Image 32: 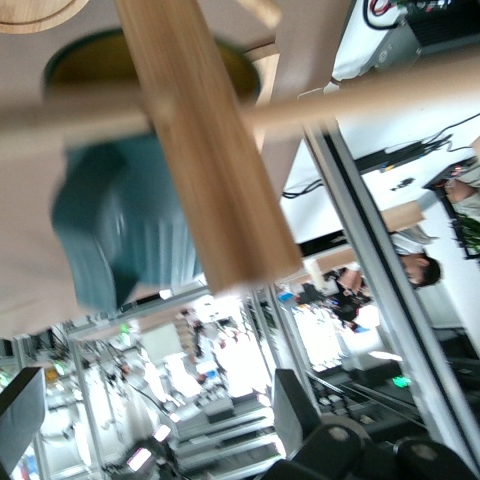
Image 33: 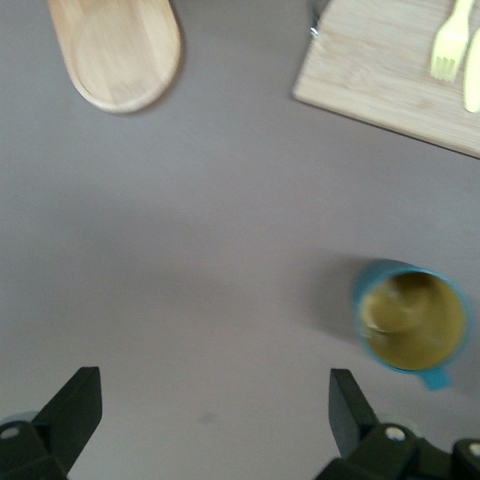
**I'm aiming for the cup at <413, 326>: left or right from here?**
Right.

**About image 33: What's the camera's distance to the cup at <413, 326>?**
About 36.8 cm.

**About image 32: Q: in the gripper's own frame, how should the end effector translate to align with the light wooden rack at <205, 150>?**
Right by 1.7 cm, up by 9.5 cm.

